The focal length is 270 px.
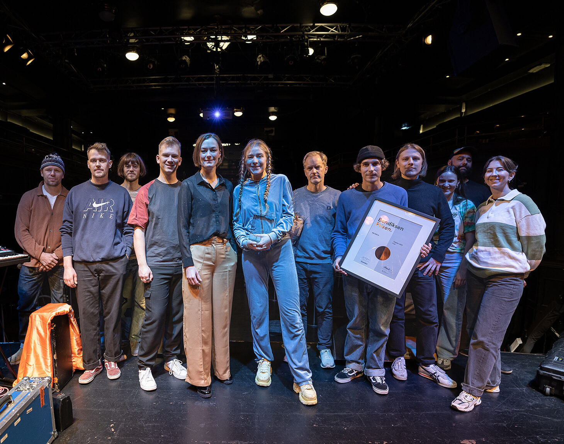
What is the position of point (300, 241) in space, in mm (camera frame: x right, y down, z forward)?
(196, 208, 2785)

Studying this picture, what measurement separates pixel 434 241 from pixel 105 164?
3.19 m

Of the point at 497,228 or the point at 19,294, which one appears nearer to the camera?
the point at 497,228

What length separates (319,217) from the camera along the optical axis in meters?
2.74

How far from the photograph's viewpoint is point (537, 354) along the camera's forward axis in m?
2.95

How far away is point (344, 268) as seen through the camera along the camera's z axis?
2.29 meters

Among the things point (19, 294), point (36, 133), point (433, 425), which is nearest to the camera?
point (433, 425)

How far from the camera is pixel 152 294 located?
2279 mm

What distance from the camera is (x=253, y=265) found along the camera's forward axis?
221cm

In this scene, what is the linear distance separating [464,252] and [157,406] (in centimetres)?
296

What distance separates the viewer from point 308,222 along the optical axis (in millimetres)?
2770

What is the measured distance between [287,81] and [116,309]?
8107 mm

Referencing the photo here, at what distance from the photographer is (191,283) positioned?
208 cm

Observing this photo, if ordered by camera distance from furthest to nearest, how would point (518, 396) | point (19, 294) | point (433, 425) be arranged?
1. point (19, 294)
2. point (518, 396)
3. point (433, 425)

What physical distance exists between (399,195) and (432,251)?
2.02 feet

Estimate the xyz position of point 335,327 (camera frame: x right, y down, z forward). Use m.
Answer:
(0.58, 1.15, 2.91)

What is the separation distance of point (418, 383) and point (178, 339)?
7.26ft

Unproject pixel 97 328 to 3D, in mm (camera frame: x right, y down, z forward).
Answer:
(-1673, 971, 2424)

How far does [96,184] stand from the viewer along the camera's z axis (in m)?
2.51

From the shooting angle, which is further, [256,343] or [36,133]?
[36,133]

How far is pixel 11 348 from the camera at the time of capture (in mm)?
2922

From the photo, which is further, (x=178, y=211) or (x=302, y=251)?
(x=302, y=251)

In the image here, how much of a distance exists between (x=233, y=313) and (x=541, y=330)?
3895 mm
